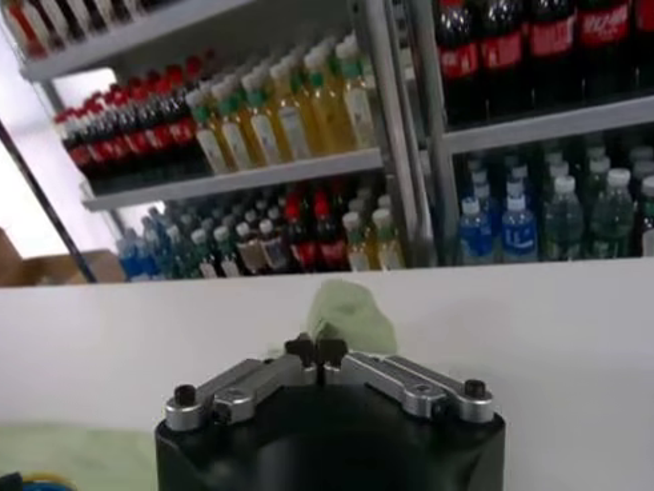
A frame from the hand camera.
**Straight-line distance, the surface at <642, 400> to the surface at <83, 300>?
[A] 24.7 cm [B] 113.5 cm [C] 53.0 cm [D] 11.6 cm**
[C]

**Straight-line distance, the surface at <488, 286> to the surface at <7, 48>?
[A] 227.0 cm [B] 550.6 cm [C] 857.6 cm [D] 353.5 cm**
[A]

**Straight-line distance, the surface at <73, 254> to the surface at <276, 47>?
[A] 79.3 cm [B] 166.8 cm**
[A]

**Depth reading at the surface at <304, 60>?
[A] 92.7 cm [B] 43.7 cm**
[A]

**Depth estimate for the surface at <83, 300>, please.
[A] 50.9 cm [B] 34.9 cm**
[A]

**Quick sanity check: the surface at <276, 47> more than 70 cm out from the camera?
[A] Yes [B] No**
[A]

**Tell me the distance between the camera and the surface at <642, 400>.
[A] 23.3 cm [B] 46.4 cm**
[A]

